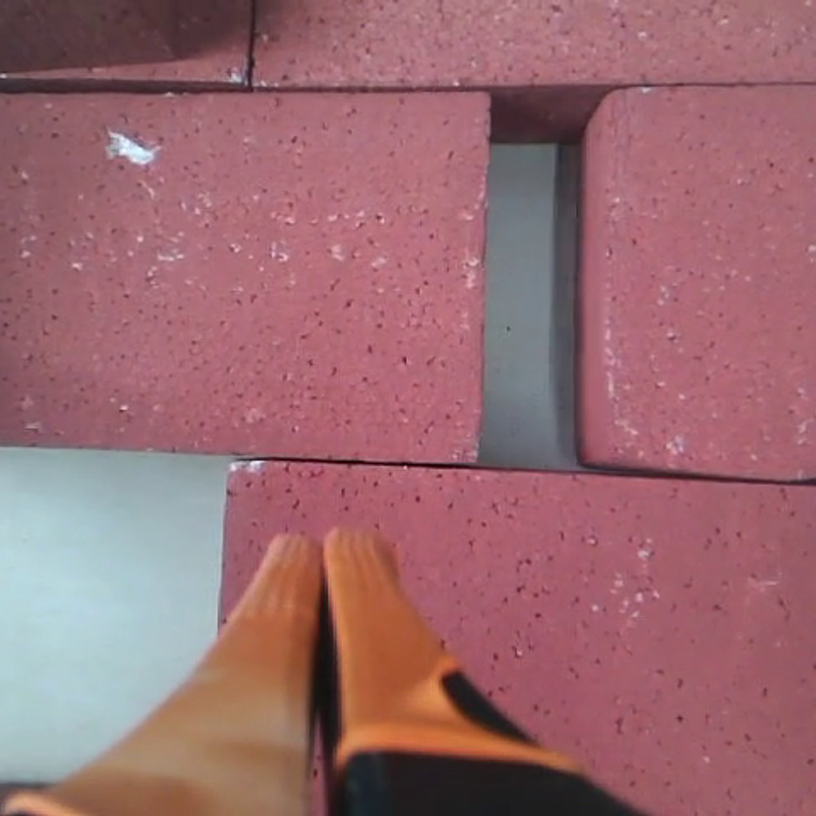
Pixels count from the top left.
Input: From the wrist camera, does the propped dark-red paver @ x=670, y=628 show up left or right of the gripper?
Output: For the propped dark-red paver @ x=670, y=628, it's right.
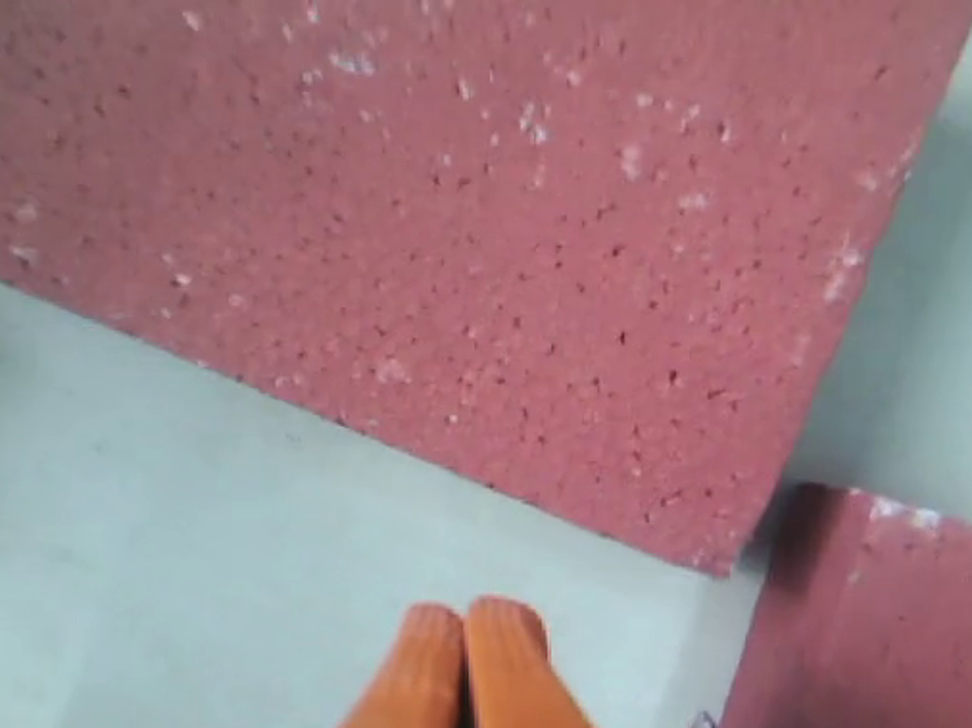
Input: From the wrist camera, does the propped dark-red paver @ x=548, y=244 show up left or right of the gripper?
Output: For the propped dark-red paver @ x=548, y=244, it's right.
